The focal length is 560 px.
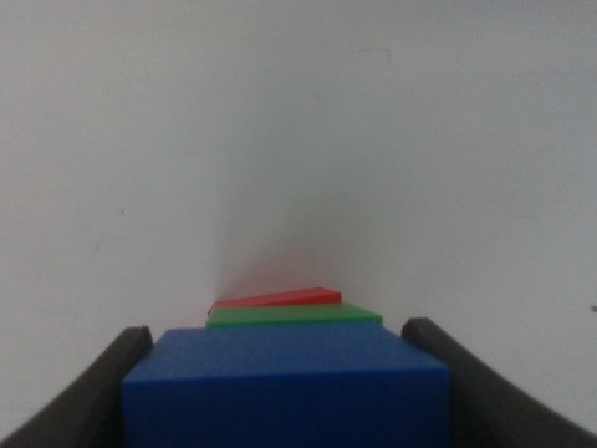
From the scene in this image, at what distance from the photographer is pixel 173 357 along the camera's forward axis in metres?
0.114

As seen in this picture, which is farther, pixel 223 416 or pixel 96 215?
pixel 96 215

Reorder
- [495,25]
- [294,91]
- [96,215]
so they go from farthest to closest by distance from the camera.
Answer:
[495,25], [294,91], [96,215]

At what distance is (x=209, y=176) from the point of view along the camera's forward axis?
0.877 ft

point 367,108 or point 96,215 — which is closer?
point 96,215

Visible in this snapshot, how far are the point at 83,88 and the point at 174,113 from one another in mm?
44

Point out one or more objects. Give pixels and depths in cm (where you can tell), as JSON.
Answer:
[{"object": "red cube", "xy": [276, 299], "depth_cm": 25.3}, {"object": "blue cube", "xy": [286, 386], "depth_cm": 9.9}, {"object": "green cube", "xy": [295, 316]}]

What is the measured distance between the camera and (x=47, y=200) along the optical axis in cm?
25.5

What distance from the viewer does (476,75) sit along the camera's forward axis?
29.3 centimetres

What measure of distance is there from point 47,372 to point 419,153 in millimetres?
204

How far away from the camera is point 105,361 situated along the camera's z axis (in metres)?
0.100

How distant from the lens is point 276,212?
27.1 centimetres

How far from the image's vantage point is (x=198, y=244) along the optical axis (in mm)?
263

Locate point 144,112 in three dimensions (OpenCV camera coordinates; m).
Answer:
(-0.073, -0.053, 0.266)

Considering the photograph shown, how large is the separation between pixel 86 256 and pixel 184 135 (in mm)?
73

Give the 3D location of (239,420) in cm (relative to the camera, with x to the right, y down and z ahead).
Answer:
(-1.0, 3.4, 9.8)

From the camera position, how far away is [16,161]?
0.255m

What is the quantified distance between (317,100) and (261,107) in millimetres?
28
